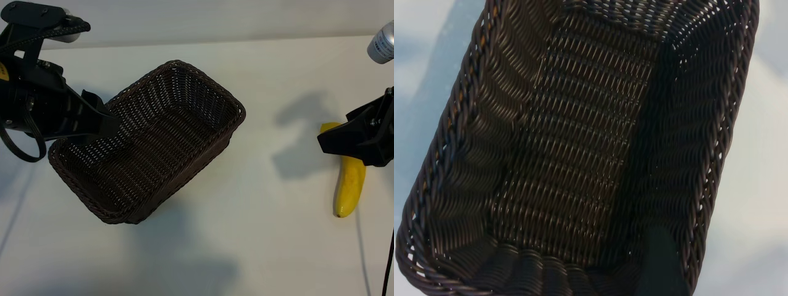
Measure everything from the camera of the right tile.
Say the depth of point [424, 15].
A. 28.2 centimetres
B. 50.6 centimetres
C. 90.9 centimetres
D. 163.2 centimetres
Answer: A.
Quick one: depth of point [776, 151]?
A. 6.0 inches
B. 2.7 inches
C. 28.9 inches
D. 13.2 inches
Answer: D.
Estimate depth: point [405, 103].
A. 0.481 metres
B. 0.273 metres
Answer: B.
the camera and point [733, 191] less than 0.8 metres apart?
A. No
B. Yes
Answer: B.
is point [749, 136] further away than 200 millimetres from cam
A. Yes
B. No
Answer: A.
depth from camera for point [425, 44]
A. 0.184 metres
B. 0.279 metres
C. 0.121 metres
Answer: B.
